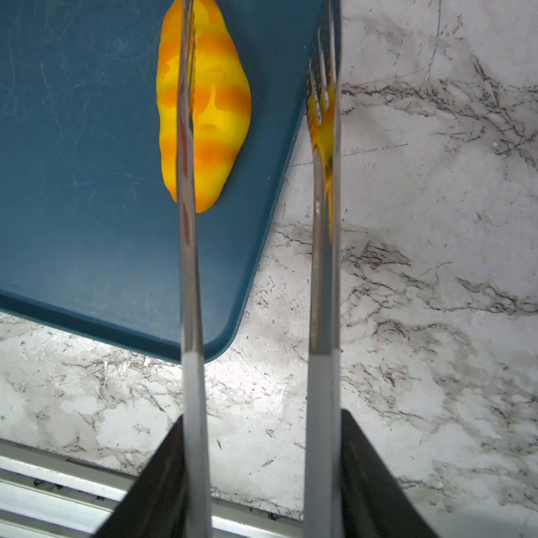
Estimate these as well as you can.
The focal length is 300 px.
For the fingertips to be even with the long roll at (215, 117), the arm must advance 0.14 m.
The horizontal offset in the image from the tool tip to the long roll at (215, 117) is 0.03 m left.
In the end effector frame, the vertical misalignment between the approach axis and the long roll at (215, 117) is 0.08 m up.
